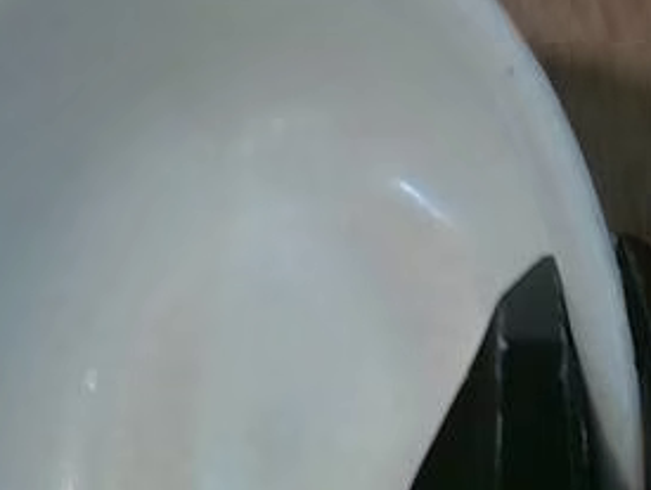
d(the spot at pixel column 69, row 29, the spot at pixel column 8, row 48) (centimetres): 1
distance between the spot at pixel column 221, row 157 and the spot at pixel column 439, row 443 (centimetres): 9
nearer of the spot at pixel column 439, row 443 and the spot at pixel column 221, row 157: spot at pixel column 439, row 443
